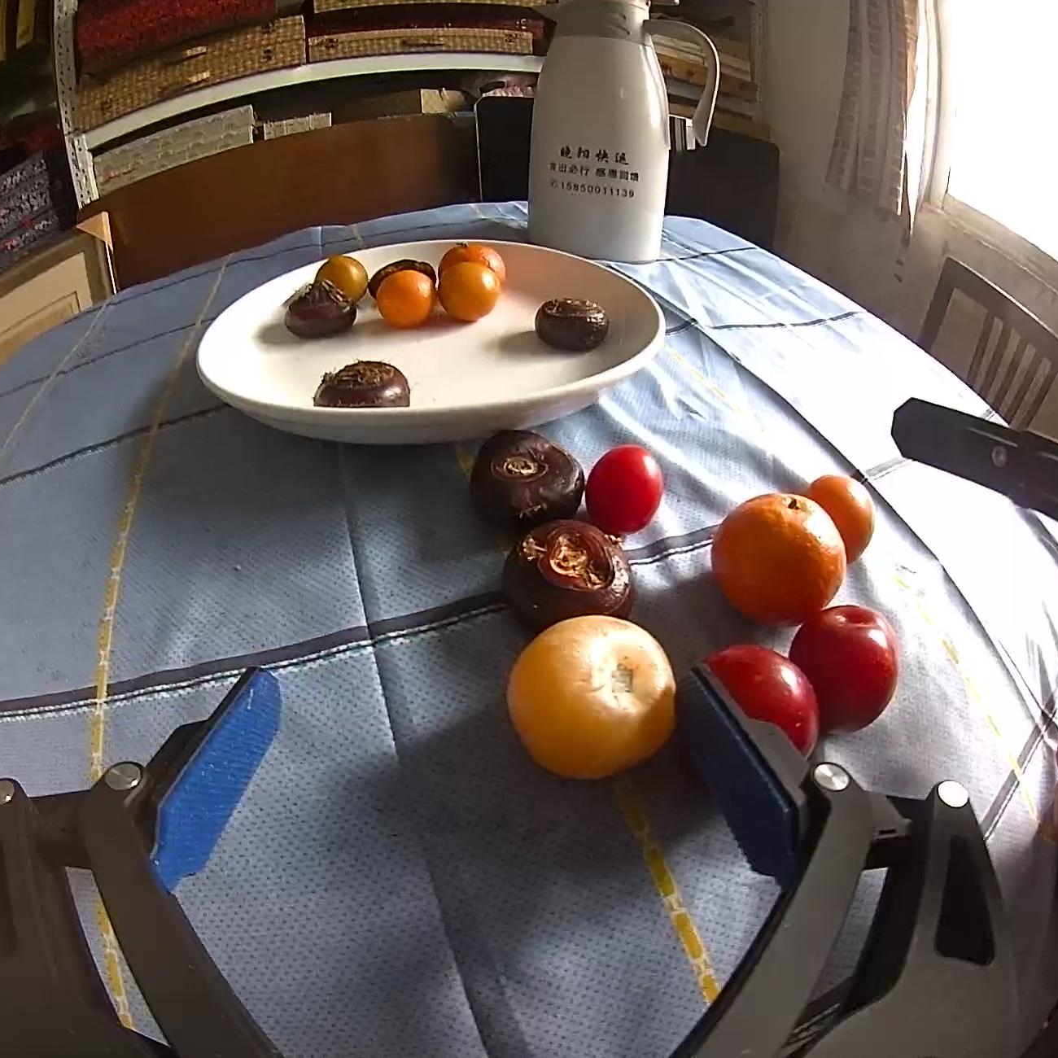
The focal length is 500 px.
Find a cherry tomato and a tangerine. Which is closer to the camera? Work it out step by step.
Cherry tomato: pixel (624, 487), depth ≈ 16.6 cm
Tangerine: pixel (777, 548), depth ≈ 12.8 cm
Depths: 12.8 < 16.6
Closer: tangerine
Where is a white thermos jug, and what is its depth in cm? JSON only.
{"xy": [596, 181], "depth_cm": 35.7}
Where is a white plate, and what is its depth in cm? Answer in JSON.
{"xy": [483, 376], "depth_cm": 24.4}
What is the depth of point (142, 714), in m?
0.131
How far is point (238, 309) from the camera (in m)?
0.265
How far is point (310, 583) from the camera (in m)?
0.167
